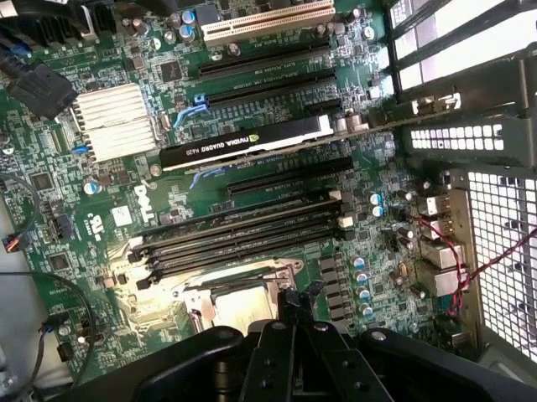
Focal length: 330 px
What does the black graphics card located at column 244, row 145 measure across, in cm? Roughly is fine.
It measures about 1 cm.
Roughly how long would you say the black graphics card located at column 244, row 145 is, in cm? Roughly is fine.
9 cm, roughly.
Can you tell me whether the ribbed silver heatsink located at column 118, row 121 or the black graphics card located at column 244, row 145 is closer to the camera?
The black graphics card is in front.
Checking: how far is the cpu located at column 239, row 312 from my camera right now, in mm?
It's roughly 245 mm from the lens.
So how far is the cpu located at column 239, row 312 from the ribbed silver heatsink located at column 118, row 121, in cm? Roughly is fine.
Looks like 16 cm.
